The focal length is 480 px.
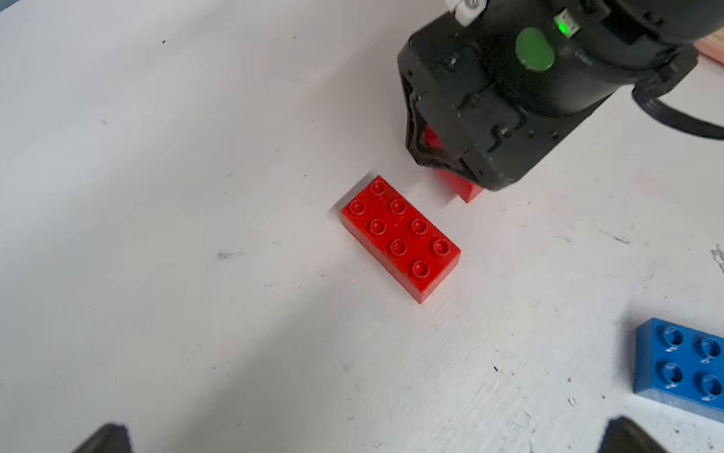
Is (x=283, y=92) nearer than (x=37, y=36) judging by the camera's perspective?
Yes

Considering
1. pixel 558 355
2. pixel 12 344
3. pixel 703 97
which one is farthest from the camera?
pixel 703 97

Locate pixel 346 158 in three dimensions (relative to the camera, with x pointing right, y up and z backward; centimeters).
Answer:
(-1.0, 4.3, -31.3)

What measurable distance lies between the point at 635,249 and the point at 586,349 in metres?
0.06

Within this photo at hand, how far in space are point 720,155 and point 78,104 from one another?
43.5 cm

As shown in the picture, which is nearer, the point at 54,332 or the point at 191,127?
the point at 54,332

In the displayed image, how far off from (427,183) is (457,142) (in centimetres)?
11.8

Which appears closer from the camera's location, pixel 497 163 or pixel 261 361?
pixel 497 163

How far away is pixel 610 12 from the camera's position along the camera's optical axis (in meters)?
0.14

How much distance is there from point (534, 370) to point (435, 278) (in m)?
0.07

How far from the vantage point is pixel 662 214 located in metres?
0.28

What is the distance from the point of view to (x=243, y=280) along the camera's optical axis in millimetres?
285

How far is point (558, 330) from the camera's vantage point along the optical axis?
0.863 ft

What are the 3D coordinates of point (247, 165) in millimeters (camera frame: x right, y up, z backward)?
(-76, 39, -316)

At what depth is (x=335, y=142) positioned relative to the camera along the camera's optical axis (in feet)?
1.04

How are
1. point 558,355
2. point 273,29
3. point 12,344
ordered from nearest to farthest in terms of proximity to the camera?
point 558,355 < point 12,344 < point 273,29

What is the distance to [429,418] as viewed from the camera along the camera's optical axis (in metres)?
0.25

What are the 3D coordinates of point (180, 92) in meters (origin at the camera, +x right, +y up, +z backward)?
(-0.133, 0.093, -0.345)

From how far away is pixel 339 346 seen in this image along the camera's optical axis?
267mm

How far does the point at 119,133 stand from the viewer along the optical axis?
0.33 meters

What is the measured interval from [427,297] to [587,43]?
0.528 ft

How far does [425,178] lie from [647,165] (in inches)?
5.35

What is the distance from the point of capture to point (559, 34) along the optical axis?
5.80 inches
